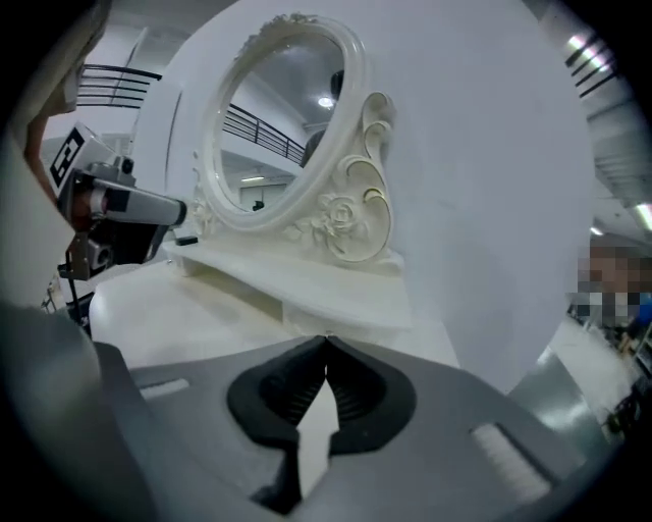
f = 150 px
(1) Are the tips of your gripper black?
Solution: Yes, my gripper's tips are black.
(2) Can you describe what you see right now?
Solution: My gripper is in front of a white vanity table with an ornate framed mirror, and another device with a black-and-white marker is on the left, inside a large indoor space with black railings.
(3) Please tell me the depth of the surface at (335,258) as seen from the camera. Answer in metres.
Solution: about 0.301 m
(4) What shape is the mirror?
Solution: Oval
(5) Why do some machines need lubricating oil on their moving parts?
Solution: Oil reduces friction between the moving parts, so they wear down more slowly and run cooler.
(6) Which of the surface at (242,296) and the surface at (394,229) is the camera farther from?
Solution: the surface at (242,296)
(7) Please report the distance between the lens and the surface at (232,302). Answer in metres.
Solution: about 0.312 m
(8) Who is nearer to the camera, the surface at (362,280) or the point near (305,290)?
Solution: the point near (305,290)
